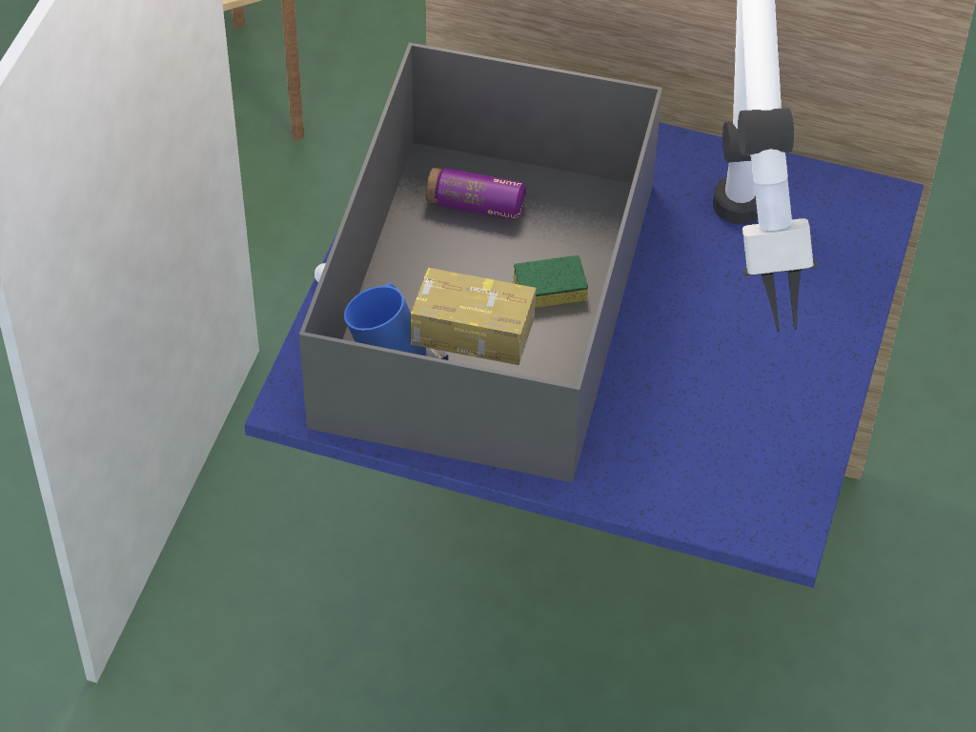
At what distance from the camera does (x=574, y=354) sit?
3469mm

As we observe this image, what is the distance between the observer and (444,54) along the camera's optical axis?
3.563 m

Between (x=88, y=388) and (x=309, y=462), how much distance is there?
2.660 ft

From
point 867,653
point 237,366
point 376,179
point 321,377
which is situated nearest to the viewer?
point 321,377

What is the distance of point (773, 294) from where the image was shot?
330.1cm

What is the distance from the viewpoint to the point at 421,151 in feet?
12.217

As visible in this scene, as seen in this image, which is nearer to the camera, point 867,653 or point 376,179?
point 376,179

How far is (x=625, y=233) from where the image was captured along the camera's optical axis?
3.382 meters

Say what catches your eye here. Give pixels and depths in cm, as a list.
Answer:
- sponge [554,280]: 351.4 cm
- mug [381,319]: 335.2 cm

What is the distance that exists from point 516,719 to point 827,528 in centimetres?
103.3

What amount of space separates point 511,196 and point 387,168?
7.81 inches

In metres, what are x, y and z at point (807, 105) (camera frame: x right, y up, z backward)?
(0.521, 0.425, -3.751)

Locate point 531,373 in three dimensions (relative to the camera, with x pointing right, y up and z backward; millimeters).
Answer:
(65, -11, -3445)

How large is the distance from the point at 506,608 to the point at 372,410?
3.479ft

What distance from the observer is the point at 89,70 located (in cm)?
340.0

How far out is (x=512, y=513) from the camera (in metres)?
4.405

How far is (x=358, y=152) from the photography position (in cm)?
498.5

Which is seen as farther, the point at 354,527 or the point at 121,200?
the point at 354,527
